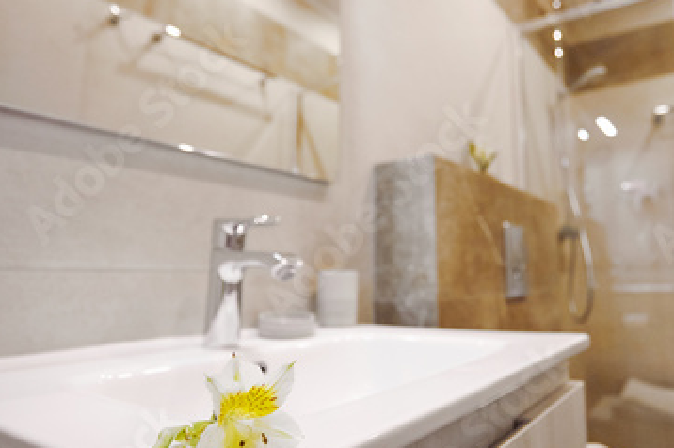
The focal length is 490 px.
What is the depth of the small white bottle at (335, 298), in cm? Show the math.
Edges: (337, 269), (337, 326)
Actual size ≈ 11.6 cm
Size in the image = 326 - 269 = 57 px
Distance from the camera = focal length × actual size / size in the image = 490 × 11.6 / 57 = 99.7 cm
